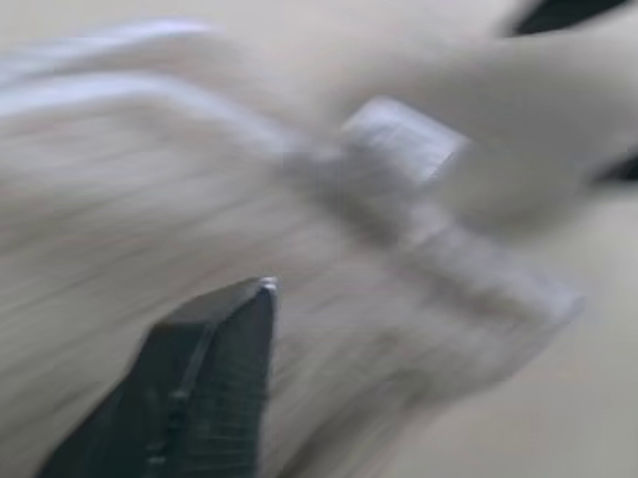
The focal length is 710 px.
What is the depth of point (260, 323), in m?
0.098
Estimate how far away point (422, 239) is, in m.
0.216
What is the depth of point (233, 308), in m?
0.085
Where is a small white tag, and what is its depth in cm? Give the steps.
Position in the image: (420, 144)
Edges: (362, 107), (445, 163)
Apparent size = √((445 − 362)² + (163 − 107)²) = 100 px
Physical size ≈ 3.5 cm
Depth = focal length × physical size ÷ apparent size = 710 × 3.5 ÷ 100 = 24.9 cm
